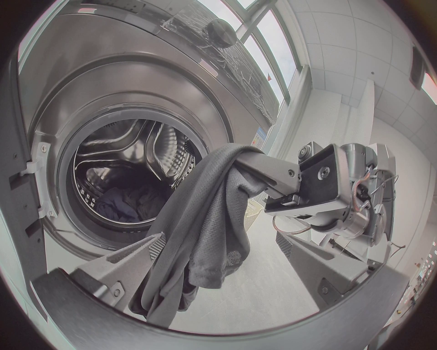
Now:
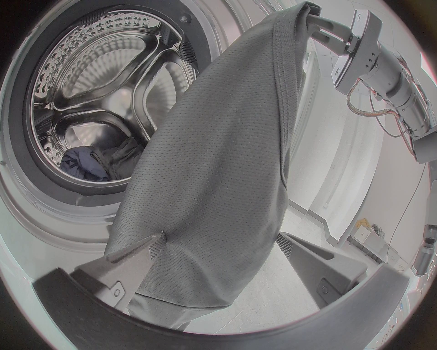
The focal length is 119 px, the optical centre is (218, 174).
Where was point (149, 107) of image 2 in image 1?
[157, 154]
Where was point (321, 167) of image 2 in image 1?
hidden
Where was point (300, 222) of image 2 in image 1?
[285, 227]
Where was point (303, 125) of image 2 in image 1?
[291, 138]
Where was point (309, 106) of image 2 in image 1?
[299, 119]
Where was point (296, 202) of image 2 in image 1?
hidden
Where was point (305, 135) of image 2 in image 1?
[293, 147]
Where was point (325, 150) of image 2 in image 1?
hidden
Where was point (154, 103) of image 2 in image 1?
[161, 150]
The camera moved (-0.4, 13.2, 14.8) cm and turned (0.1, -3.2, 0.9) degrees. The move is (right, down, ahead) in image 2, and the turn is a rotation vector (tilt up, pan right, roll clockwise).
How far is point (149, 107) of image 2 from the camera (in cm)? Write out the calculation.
In image 1: (157, 154)
Lens distortion: too large to triangulate
Depth by eye ≈ 30.8 cm
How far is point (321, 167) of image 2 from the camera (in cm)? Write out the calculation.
In image 1: hidden, so can't triangulate
Depth by eye ≈ 145.7 cm
